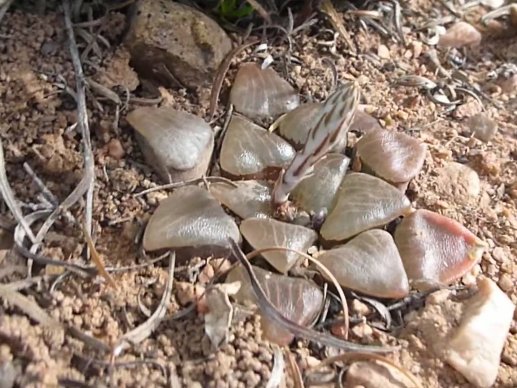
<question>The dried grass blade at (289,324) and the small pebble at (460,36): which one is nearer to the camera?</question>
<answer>The dried grass blade.</answer>
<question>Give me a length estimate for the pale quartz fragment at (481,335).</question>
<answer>Around 2.0cm.</answer>
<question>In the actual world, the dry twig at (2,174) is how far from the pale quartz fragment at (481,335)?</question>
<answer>Around 9.7cm.</answer>
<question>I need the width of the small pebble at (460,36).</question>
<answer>Around 0.6cm.</answer>
